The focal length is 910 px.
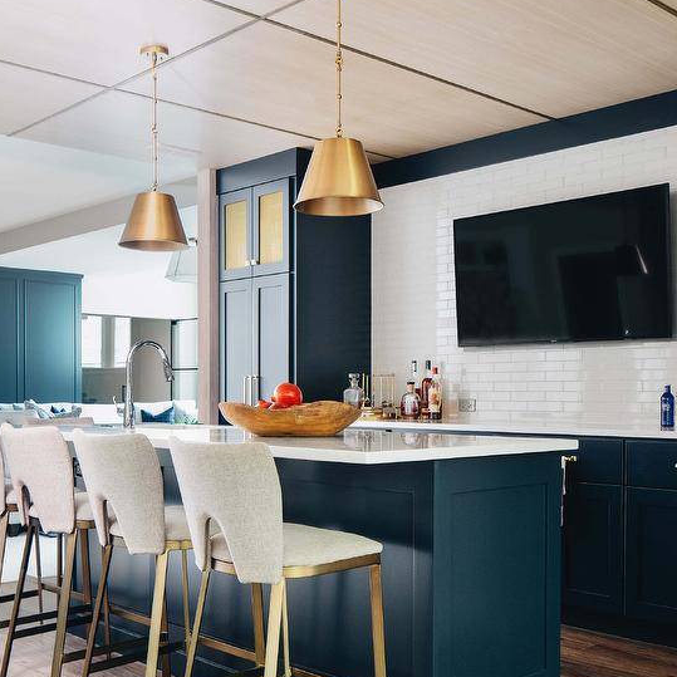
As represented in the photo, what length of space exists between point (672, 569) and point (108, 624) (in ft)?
7.90

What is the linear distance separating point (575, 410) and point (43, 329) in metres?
8.79

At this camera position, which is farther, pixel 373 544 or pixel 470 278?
pixel 470 278

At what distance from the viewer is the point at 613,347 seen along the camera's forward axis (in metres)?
4.80

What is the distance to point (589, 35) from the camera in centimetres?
389

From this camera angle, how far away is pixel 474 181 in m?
5.50

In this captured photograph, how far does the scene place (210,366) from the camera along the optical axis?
6137mm

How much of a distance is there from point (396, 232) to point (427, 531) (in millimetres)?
3502

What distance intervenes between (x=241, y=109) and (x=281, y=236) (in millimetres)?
1034

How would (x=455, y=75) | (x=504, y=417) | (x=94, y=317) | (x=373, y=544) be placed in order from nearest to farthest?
(x=373, y=544) < (x=455, y=75) < (x=504, y=417) < (x=94, y=317)

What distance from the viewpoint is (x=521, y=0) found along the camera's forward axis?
11.6ft

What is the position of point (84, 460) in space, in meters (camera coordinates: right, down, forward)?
(-0.85, 0.41, 2.98)

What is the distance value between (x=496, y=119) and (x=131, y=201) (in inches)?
166

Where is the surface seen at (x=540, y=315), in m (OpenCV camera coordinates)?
(1.11, -0.12, 5.06)

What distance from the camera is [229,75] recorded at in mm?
4358

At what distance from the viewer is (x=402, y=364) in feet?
19.1

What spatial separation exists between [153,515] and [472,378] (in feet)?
9.90

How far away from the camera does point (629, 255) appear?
4646mm

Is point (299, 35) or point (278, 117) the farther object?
point (278, 117)

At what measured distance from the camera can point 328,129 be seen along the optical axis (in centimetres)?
524

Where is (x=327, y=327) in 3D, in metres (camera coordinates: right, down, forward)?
(-0.07, -0.07, 5.80)

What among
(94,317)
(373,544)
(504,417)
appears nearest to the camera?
(373,544)

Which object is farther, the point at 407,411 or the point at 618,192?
the point at 407,411
